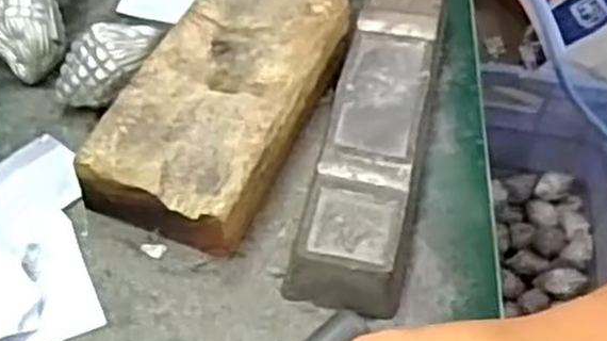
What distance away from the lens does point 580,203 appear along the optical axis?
4.282ft

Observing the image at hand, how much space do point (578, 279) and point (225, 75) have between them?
85.5 centimetres

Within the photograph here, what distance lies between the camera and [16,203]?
45.0cm

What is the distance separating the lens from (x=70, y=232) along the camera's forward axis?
439 millimetres

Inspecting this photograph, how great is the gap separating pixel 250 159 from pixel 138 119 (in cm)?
6.5

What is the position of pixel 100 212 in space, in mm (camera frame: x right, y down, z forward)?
(-108, 22, 449)

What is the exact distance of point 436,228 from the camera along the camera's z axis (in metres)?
0.450

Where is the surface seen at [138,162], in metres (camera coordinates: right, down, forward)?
(-0.083, -0.004, 0.425)

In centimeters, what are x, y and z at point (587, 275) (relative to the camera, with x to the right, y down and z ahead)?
(40.1, 14.9, 121.3)

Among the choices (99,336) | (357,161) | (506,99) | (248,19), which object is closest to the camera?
(99,336)

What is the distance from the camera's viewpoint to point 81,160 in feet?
1.390

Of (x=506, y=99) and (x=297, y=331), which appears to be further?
(x=506, y=99)

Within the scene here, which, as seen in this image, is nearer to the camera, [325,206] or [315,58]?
[325,206]

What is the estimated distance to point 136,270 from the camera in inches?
16.82

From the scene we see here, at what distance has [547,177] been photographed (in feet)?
4.355

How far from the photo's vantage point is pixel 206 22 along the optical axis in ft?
1.629

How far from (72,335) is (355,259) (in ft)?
0.457

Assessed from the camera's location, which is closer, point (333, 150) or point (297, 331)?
point (297, 331)

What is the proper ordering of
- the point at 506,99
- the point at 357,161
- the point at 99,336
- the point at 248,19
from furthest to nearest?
1. the point at 506,99
2. the point at 248,19
3. the point at 357,161
4. the point at 99,336

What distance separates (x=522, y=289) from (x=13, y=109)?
914 mm

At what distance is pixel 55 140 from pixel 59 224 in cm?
6.6

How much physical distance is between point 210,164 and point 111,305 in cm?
8.6

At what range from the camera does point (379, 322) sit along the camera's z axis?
0.411 m
